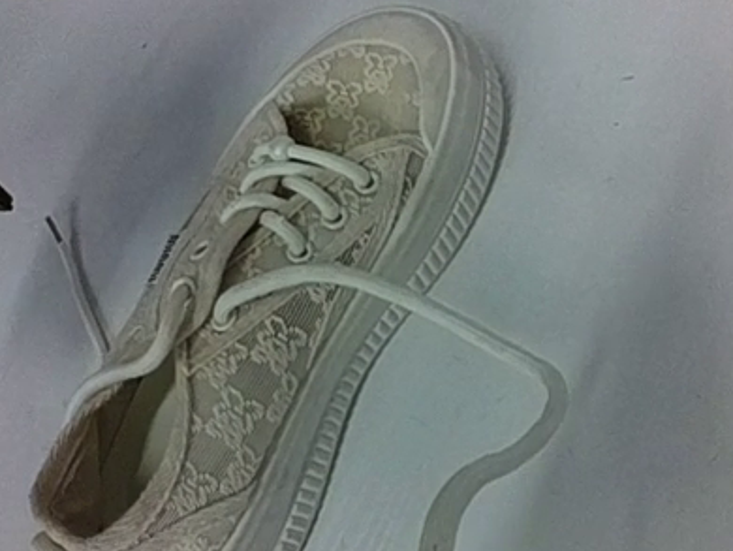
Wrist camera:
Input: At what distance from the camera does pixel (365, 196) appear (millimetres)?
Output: Approx. 211 mm
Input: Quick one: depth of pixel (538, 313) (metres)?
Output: Approx. 0.227 m
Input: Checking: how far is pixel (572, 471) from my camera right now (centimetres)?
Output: Approx. 20.3 cm
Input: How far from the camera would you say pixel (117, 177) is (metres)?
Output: Approx. 0.334 m
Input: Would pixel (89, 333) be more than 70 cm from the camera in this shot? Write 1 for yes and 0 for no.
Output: 0
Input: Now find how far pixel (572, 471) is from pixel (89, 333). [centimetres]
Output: Approx. 23.1 cm
